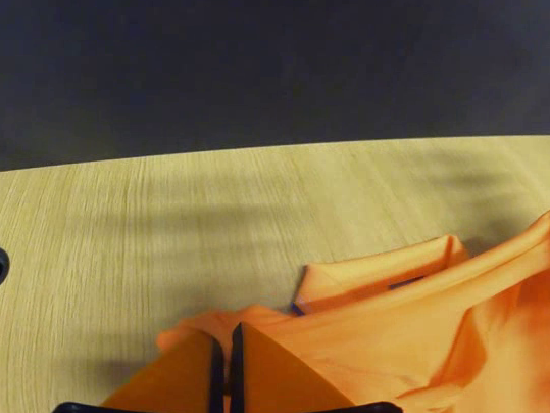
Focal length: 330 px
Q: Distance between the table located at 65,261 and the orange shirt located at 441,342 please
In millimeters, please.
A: 324 millimeters.
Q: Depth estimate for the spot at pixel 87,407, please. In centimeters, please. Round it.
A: 6 centimeters.
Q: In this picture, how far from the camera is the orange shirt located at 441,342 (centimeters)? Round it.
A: 21 centimeters.
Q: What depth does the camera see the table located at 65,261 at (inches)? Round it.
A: 10 inches.
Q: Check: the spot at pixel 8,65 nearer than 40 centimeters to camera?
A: Yes.
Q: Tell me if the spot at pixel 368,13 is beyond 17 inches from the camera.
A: No.
